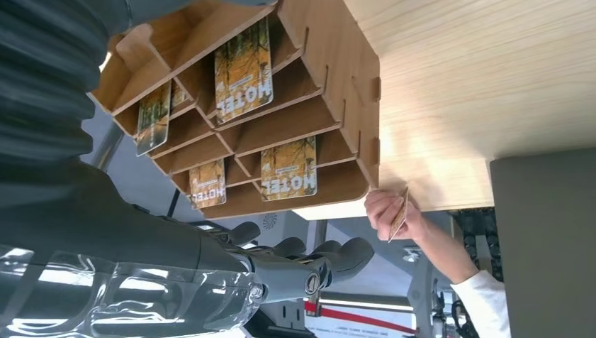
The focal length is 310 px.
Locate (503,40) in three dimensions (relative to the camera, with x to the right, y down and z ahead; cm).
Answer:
(17.1, -10.6, 25.3)

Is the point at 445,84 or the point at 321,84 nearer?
the point at 321,84

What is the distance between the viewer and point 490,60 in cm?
27.1

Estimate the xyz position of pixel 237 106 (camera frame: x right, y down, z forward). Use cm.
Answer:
(-4.1, -4.1, 20.3)

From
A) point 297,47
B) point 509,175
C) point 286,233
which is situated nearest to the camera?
point 297,47

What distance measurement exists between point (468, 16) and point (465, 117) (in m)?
0.130

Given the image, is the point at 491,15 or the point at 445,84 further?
the point at 445,84

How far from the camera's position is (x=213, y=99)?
24.0 centimetres

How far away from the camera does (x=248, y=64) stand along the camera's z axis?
200 millimetres

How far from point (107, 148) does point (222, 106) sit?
128.8 cm

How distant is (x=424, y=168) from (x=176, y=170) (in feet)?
1.112

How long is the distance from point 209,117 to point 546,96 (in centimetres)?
31.8

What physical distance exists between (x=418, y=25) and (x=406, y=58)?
0.112 ft

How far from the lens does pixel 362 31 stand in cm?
26.5

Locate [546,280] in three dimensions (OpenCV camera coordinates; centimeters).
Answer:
(22.3, 10.0, 27.1)

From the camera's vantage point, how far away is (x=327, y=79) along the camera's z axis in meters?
0.192

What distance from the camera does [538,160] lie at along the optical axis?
14.41 inches

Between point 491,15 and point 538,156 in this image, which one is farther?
point 538,156

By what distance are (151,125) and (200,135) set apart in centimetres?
5.1

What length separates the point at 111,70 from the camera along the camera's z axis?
0.905ft

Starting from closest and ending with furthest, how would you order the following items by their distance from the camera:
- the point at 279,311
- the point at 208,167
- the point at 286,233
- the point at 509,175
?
the point at 208,167, the point at 509,175, the point at 279,311, the point at 286,233

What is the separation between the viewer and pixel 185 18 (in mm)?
241

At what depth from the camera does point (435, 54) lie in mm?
275
